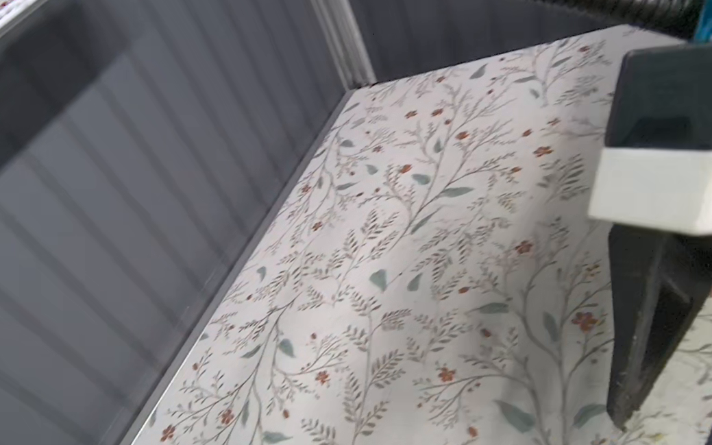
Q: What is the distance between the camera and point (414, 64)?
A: 866 mm.
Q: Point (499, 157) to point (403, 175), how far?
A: 109 mm.
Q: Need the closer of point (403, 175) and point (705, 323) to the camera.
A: Point (705, 323).
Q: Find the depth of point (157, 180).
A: 546 mm.
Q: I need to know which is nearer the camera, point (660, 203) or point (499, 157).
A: Point (660, 203).
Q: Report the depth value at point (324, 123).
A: 845 mm.
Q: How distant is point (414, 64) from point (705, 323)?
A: 612 mm.
